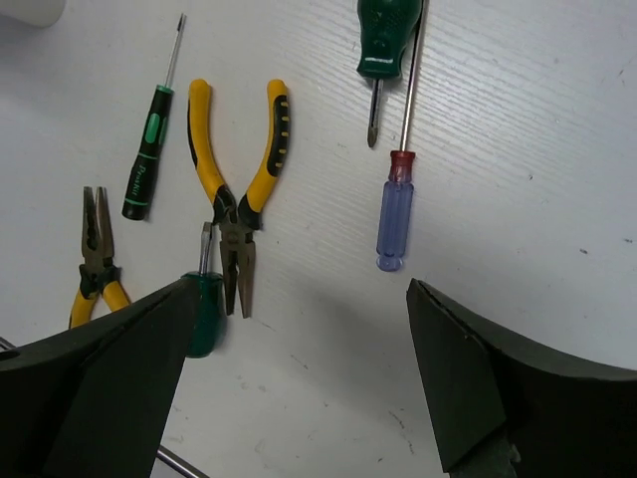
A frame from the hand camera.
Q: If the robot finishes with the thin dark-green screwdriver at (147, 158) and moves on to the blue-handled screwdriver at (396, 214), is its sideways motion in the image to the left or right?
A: right
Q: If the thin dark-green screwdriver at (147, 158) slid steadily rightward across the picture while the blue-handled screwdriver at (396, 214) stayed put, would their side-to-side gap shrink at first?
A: yes
